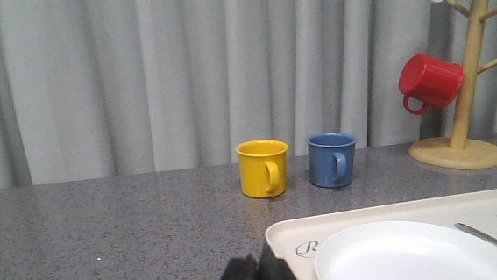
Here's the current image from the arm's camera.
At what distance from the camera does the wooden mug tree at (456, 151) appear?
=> Somewhere near 0.761 meters.
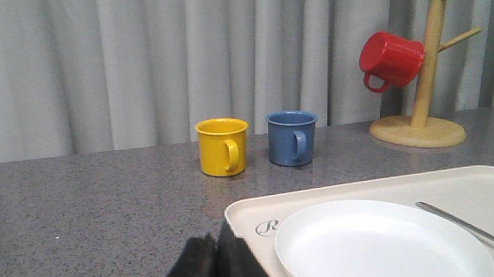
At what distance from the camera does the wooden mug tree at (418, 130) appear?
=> Somewhere near 0.758 meters.
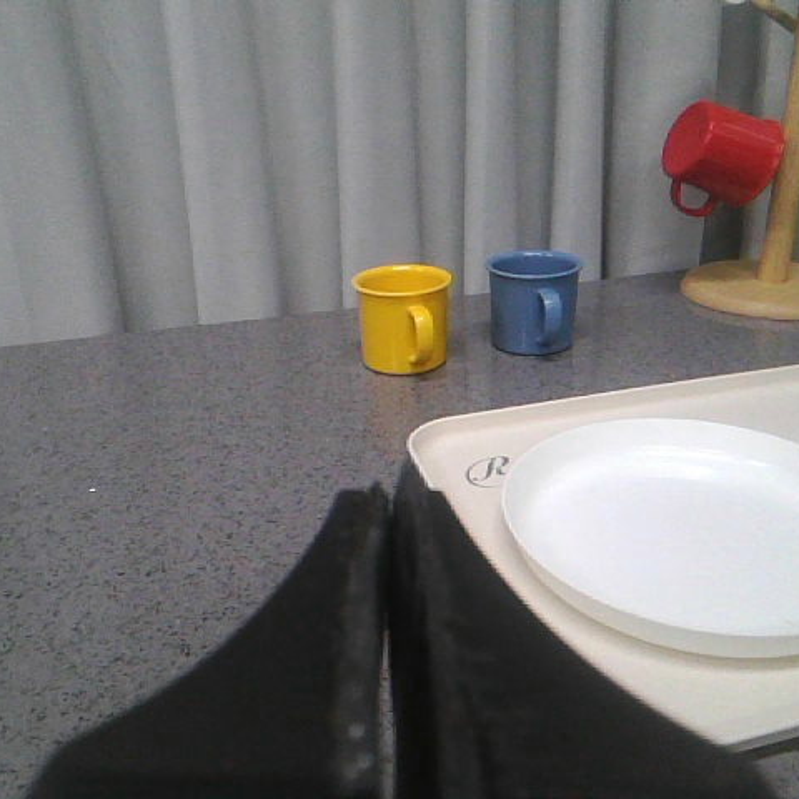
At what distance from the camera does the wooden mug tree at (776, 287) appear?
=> Somewhere near 0.757 meters.
